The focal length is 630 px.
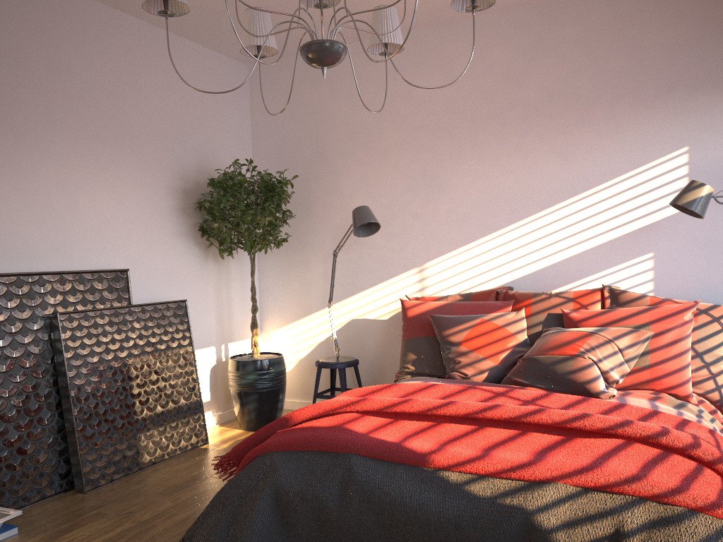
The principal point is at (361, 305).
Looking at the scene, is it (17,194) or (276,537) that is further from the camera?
(17,194)

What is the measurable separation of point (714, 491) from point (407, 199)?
3.13 meters

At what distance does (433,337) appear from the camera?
3949 mm

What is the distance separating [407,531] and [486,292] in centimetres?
229

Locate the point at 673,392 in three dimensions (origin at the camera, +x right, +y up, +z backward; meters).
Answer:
(1.60, -0.45, -3.21)

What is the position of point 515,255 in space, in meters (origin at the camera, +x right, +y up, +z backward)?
(1.08, 0.35, -4.37)

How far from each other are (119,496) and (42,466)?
0.45 metres

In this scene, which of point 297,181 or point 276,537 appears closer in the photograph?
point 276,537

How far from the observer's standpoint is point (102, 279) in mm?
3828

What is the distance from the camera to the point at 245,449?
3.00m

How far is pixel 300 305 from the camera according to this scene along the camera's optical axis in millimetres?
5209

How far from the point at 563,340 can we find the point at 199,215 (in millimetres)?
2821

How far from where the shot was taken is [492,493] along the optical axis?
2220mm

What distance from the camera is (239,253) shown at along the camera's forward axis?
5.16 m

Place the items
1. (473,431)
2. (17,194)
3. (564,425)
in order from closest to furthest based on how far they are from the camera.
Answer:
(564,425), (473,431), (17,194)

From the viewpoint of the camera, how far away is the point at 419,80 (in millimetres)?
4584

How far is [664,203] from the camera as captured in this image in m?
3.92

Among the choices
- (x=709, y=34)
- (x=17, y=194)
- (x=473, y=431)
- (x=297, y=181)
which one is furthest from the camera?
(x=297, y=181)

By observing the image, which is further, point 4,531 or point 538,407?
point 4,531

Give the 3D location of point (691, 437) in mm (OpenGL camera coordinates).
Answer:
(1175, -470, -2226)

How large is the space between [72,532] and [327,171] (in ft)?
10.3

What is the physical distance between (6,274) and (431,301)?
250 centimetres

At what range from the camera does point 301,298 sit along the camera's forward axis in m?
5.20
